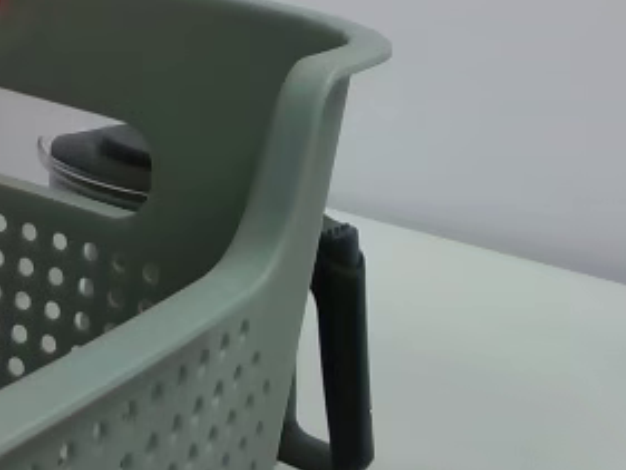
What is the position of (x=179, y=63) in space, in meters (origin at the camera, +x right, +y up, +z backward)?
(-0.034, 0.043, -0.348)

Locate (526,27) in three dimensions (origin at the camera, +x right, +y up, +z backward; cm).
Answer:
(12.8, 12.4, -84.0)

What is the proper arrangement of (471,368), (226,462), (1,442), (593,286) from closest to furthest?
1. (1,442)
2. (226,462)
3. (471,368)
4. (593,286)

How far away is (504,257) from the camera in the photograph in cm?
85.0

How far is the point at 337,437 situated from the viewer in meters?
0.470

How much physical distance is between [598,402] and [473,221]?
0.822 ft

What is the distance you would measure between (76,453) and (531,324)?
21.70 inches

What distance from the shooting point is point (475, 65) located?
2.809 ft

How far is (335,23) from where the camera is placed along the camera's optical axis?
323 mm

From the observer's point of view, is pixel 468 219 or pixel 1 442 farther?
pixel 468 219

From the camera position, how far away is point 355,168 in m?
0.900

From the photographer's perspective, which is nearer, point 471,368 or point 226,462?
point 226,462

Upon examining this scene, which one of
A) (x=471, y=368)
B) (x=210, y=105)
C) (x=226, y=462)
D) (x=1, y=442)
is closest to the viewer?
(x=1, y=442)

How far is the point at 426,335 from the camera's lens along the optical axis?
2.296 feet

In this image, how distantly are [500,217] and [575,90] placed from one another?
92 mm

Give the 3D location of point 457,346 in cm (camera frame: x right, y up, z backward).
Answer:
(7.4, -5.7, -68.9)

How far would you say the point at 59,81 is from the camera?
36.6 centimetres

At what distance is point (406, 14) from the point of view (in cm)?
86.5

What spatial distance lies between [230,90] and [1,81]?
0.072m

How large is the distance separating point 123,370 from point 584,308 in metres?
0.605

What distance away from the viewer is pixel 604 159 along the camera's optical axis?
842 millimetres

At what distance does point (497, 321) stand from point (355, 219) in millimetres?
176
